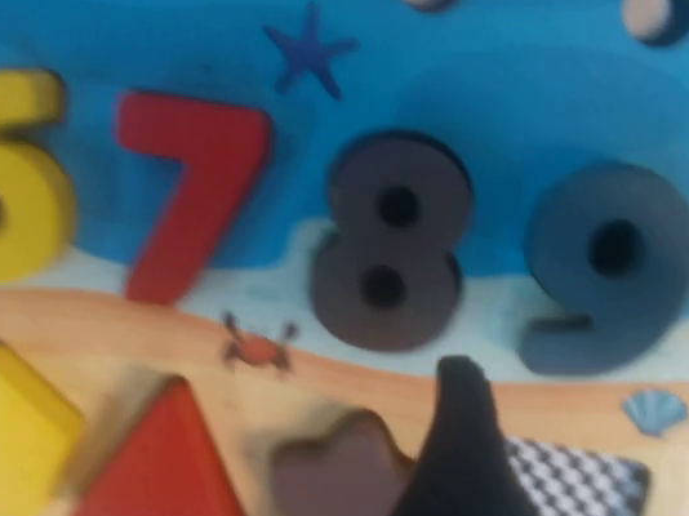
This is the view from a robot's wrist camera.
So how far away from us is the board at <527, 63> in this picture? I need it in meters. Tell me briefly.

Close to 0.140 m.

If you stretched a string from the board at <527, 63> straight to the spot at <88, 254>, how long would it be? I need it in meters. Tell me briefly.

roughly 0.091 m

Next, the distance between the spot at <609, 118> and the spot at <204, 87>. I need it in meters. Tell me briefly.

Straight line: 0.074 m.

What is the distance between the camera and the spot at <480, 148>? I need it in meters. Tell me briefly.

Roughly 0.143 m.

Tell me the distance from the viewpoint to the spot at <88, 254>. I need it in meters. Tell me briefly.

0.154 m.

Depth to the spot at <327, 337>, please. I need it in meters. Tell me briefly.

Maybe 0.153 m.

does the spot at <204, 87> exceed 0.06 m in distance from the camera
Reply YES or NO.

YES

